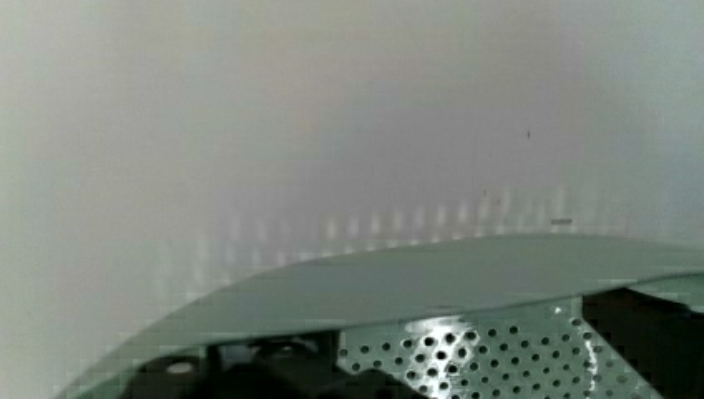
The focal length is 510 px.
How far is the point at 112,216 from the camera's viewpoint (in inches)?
7.19

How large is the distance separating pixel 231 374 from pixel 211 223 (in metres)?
0.09

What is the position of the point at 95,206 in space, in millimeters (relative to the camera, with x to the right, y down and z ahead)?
(-94, 5, 183)

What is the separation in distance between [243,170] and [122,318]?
68 mm

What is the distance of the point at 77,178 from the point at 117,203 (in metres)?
0.02

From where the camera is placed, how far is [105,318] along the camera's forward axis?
0.599ft

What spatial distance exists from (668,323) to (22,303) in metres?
0.20

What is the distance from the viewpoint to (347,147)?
0.596 feet

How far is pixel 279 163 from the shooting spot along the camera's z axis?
182mm

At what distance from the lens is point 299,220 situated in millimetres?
183

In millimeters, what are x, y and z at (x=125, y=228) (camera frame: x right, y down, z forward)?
(-84, 12, 182)

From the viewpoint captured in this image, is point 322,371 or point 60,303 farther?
point 60,303

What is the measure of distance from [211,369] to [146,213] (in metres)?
0.10

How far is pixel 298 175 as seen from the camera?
182mm

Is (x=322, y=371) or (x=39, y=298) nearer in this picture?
(x=322, y=371)

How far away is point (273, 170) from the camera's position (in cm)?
18.2

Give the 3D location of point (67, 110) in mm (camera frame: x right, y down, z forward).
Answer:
(-106, -30, 185)

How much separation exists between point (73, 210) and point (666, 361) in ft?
0.62

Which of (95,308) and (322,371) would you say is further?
(95,308)

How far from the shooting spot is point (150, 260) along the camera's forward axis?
18.3cm

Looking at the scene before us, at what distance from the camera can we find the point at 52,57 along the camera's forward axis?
0.19m
